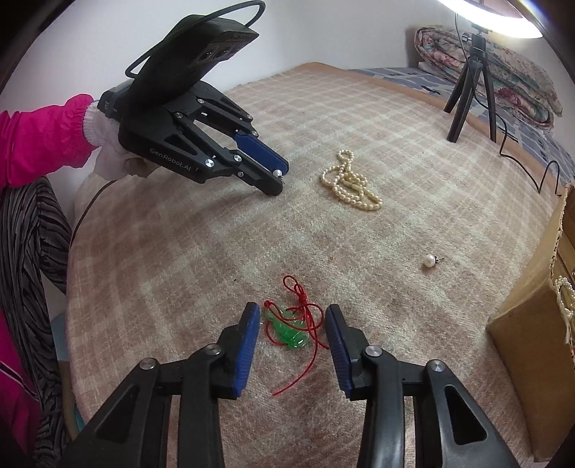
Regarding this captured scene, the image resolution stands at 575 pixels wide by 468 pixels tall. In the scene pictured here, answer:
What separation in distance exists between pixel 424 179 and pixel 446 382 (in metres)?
0.185

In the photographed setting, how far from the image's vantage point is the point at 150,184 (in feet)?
0.788

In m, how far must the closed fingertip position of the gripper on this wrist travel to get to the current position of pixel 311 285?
0.021

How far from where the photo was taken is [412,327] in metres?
0.110

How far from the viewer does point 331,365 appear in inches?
4.24

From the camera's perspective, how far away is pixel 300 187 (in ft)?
0.614

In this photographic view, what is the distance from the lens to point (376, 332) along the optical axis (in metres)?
0.113

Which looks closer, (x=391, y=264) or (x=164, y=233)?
(x=391, y=264)

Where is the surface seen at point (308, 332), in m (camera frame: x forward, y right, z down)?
(0.114, 0.011, 0.045)

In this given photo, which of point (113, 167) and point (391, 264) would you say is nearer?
point (391, 264)

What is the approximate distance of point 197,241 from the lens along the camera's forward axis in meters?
0.170

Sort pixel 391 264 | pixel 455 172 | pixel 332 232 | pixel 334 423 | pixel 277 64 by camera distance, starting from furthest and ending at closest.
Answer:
1. pixel 277 64
2. pixel 455 172
3. pixel 332 232
4. pixel 391 264
5. pixel 334 423

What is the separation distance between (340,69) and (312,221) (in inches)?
22.84

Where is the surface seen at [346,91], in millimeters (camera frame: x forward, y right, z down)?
(337, 111, -305)

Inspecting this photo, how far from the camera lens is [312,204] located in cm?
17.3

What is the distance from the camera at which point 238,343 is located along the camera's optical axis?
0.261ft

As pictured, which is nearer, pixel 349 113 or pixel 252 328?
pixel 252 328

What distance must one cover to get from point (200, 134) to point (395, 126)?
24.7cm

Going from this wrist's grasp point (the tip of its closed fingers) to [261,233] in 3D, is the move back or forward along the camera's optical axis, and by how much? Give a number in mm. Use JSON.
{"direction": "forward", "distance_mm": 34}

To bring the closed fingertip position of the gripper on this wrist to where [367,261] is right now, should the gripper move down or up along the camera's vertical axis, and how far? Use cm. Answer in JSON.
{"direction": "up", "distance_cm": 2.9}

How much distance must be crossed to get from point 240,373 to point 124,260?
0.181 metres

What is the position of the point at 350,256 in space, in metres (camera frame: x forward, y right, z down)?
(0.142, 0.040, 0.004)

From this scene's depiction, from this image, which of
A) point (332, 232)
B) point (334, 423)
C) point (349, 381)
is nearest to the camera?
point (349, 381)

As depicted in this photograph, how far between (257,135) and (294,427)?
227 mm

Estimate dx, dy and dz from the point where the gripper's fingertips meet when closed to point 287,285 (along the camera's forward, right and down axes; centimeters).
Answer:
(0.8, -0.2, -1.5)

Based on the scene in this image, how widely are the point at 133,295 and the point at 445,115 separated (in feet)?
1.678

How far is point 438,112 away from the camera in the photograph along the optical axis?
0.902ft
